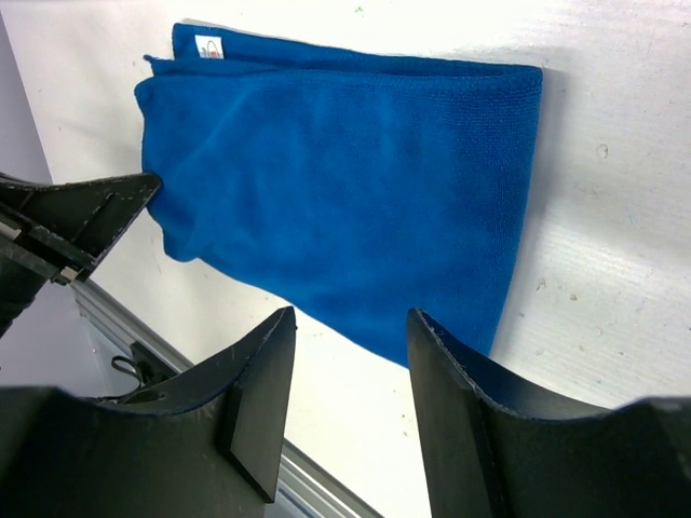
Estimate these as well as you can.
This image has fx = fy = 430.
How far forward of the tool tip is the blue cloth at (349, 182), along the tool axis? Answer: 10.2cm.
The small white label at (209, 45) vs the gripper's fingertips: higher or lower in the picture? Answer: Higher.
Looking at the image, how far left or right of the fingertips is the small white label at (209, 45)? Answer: 9.3cm left.
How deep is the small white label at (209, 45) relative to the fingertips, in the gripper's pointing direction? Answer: 20.3cm.
